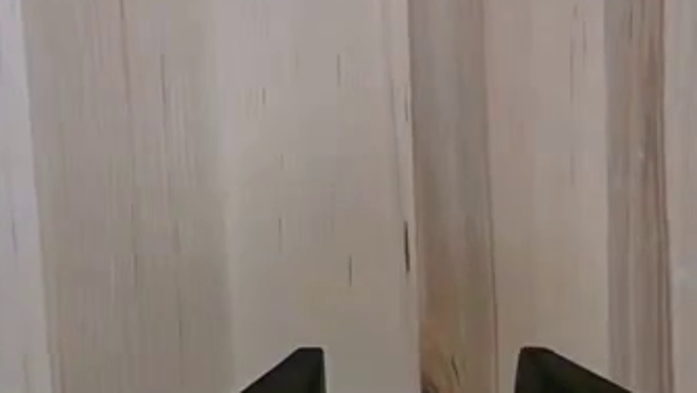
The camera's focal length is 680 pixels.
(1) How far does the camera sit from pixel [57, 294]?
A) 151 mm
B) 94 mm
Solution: A
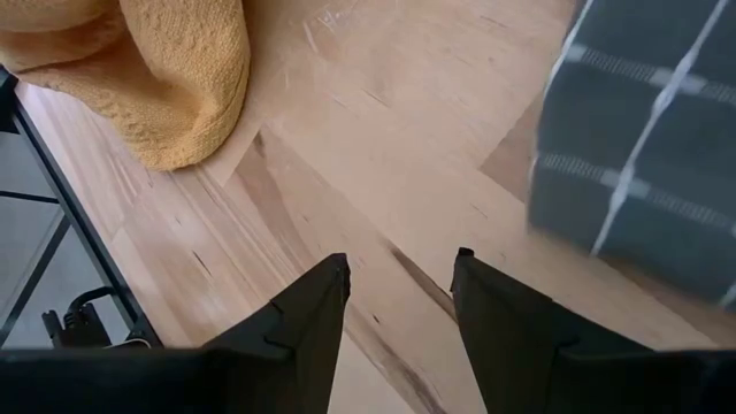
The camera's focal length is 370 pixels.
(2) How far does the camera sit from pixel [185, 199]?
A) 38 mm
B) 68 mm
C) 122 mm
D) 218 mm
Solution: D
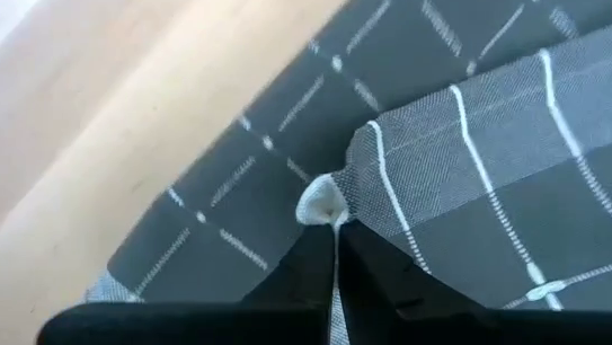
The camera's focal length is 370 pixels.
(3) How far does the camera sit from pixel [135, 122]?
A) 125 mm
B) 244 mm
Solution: A
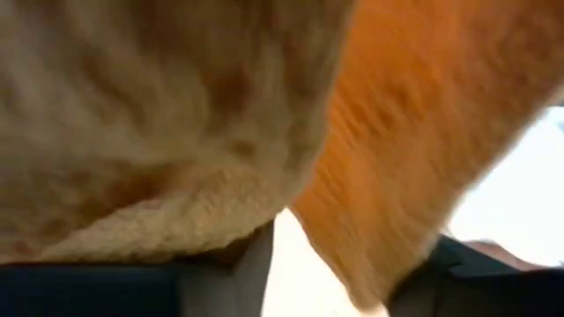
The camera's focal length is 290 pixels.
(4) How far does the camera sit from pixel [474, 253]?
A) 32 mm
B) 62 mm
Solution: B
